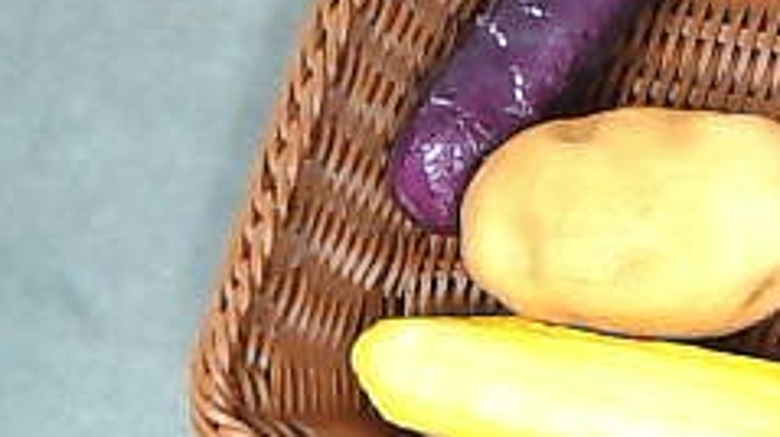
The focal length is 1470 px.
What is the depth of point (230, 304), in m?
0.389
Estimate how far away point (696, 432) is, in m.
0.355
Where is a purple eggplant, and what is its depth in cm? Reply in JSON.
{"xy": [556, 24], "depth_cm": 39.2}
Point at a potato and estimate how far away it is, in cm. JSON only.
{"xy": [628, 220], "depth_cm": 35.5}
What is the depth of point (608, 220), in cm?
35.6
